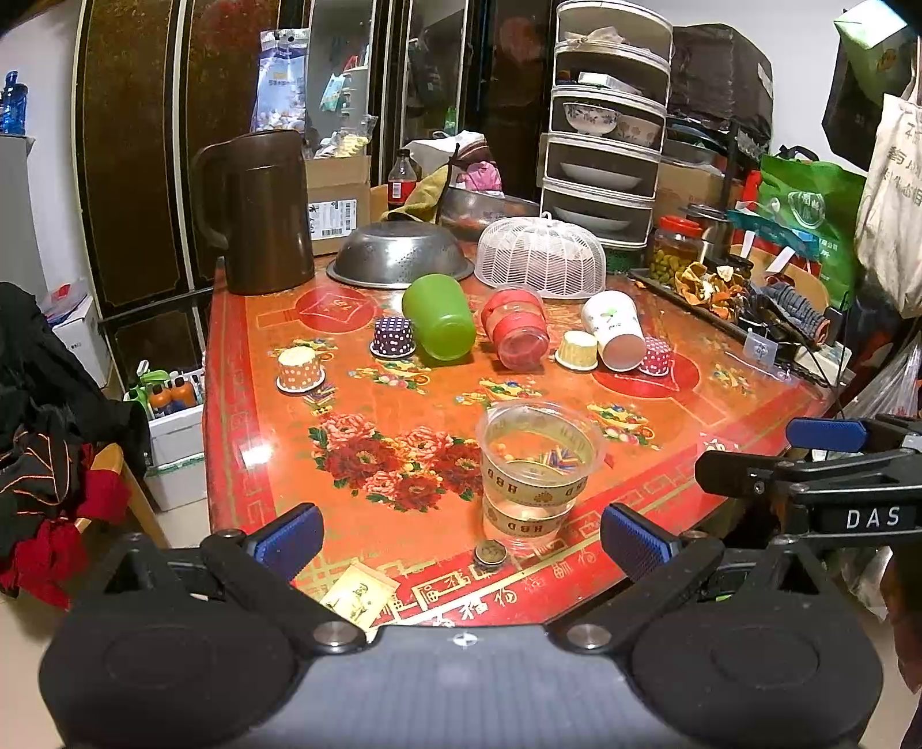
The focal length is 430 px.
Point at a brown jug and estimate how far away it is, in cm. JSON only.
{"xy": [259, 213], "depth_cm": 54.9}
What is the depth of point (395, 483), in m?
0.310
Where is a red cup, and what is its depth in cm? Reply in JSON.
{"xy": [515, 328], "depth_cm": 41.4}
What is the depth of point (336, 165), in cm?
68.7
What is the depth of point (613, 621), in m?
0.062
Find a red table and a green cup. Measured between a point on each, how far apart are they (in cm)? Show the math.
Red table: pixel (259, 369), depth ~ 42.7 cm
Green cup: pixel (439, 325), depth ~ 42.1 cm
Offset in the image plane ~ 20.0 cm
Depth offset = 42.7 - 42.1 = 0.6 cm
Total distance = sqrt(offset in the image plane**2 + depth offset**2) = sqrt(20.0**2 + 0.6**2) = 20.0 cm
